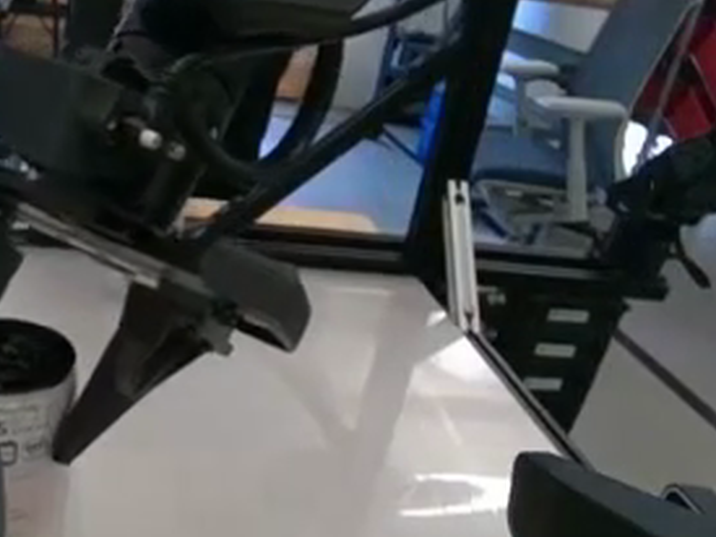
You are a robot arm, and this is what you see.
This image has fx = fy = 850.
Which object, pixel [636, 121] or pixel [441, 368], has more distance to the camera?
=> Pixel [636, 121].
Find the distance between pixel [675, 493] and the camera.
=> ~50.4 cm.
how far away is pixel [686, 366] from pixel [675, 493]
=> ~261.4 cm.
